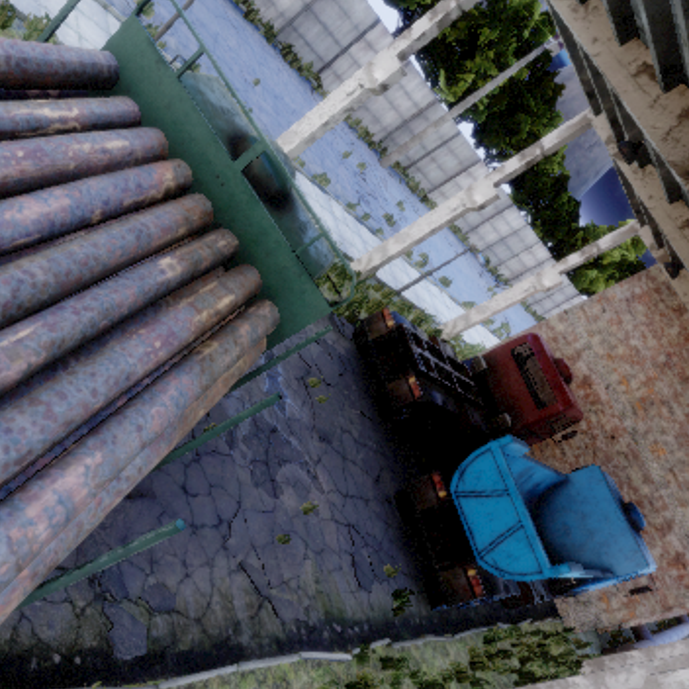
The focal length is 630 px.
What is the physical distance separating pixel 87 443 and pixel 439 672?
11.5 metres

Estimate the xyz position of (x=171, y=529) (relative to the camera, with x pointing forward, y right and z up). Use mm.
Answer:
(2673, -788, -838)

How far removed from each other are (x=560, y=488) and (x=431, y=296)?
12.8 meters

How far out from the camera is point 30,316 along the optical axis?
11.4 feet

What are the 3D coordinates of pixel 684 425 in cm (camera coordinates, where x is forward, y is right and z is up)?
(2228, 1060, -276)

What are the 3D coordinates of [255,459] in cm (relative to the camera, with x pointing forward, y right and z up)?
(1115, -168, -211)

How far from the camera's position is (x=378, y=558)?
13.2m

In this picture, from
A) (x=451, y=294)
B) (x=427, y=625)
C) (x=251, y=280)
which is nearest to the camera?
(x=251, y=280)

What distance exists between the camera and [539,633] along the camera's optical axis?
1866cm

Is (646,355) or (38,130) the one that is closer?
(38,130)

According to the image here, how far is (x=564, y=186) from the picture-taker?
52.2 metres

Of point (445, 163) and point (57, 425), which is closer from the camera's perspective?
point (57, 425)

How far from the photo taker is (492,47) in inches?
1440

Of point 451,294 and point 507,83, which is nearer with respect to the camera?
point 451,294

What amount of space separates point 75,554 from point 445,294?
86.8ft

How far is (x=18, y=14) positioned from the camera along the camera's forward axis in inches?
455

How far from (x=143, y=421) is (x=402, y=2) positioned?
34551 millimetres

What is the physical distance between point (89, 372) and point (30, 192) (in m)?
1.68

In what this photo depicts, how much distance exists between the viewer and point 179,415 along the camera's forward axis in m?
4.25

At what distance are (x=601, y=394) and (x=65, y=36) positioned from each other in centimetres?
2003

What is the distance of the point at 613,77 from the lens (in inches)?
464

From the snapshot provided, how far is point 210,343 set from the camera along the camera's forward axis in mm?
4938

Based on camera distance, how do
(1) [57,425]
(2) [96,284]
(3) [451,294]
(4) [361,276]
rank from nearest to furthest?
(1) [57,425] < (2) [96,284] < (4) [361,276] < (3) [451,294]
